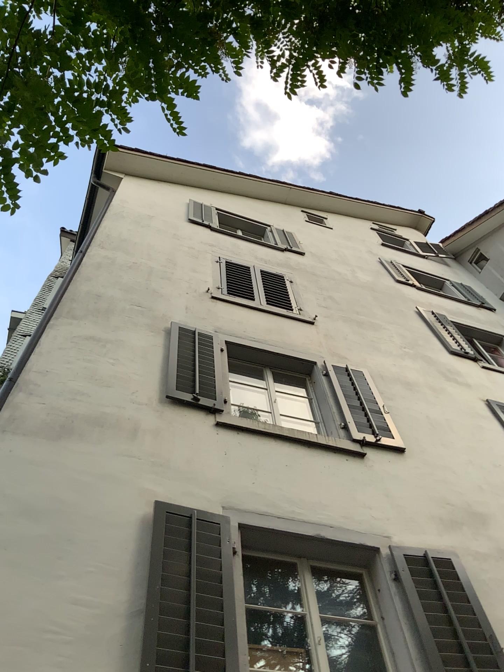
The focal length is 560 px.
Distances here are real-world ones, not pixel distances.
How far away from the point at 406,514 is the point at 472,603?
80cm

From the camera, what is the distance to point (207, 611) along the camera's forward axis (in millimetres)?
3182

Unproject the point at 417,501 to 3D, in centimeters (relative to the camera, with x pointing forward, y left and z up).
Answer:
(472, -138, -140)

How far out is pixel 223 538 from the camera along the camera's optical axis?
12.0ft

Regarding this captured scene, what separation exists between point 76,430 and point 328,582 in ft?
7.18

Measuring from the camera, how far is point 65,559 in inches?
128

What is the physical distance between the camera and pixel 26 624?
2885 millimetres

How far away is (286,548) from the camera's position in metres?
4.01

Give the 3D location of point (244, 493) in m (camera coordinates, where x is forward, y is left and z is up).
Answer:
(4.17, 0.07, -1.18)

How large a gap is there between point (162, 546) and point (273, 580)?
1.04 m

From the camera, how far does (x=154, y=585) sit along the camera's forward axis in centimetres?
325

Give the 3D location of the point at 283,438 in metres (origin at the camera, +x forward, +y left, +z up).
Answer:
(4.91, -0.27, -0.91)

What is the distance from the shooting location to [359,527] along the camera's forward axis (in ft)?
13.8

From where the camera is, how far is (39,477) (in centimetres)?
369

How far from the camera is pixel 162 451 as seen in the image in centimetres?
427
